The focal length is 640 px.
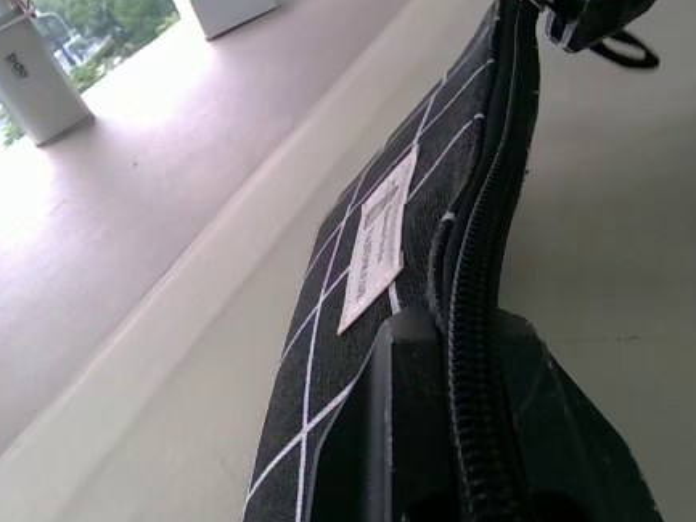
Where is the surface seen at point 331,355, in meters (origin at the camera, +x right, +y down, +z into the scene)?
(-0.003, 0.019, 0.126)

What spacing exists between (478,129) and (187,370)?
134 millimetres

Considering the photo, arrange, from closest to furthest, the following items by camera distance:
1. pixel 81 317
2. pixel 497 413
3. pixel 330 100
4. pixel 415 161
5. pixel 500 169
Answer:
1. pixel 497 413
2. pixel 500 169
3. pixel 415 161
4. pixel 81 317
5. pixel 330 100

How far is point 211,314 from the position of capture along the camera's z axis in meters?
0.232

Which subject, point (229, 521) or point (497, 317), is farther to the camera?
point (229, 521)

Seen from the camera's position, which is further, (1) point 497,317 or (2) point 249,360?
(2) point 249,360

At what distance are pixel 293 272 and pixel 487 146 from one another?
12.8 centimetres

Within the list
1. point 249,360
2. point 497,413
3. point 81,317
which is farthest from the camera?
point 81,317

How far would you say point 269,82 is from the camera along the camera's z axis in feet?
1.415

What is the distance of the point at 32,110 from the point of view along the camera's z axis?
51.0cm

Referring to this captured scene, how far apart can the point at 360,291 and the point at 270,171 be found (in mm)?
194

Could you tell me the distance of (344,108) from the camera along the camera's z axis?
341 mm

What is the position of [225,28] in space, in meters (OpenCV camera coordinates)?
(-0.111, -0.212, 0.603)

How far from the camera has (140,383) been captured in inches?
8.49

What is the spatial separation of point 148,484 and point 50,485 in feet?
0.126

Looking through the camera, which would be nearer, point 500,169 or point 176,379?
point 500,169

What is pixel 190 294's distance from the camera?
0.814ft

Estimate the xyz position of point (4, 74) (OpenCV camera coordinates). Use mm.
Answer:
(-254, -138, 498)

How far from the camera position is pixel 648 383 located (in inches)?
5.64

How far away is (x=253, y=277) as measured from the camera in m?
0.241

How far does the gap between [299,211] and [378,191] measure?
11.7 centimetres

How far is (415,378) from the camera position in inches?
2.78

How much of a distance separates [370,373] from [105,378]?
178 millimetres
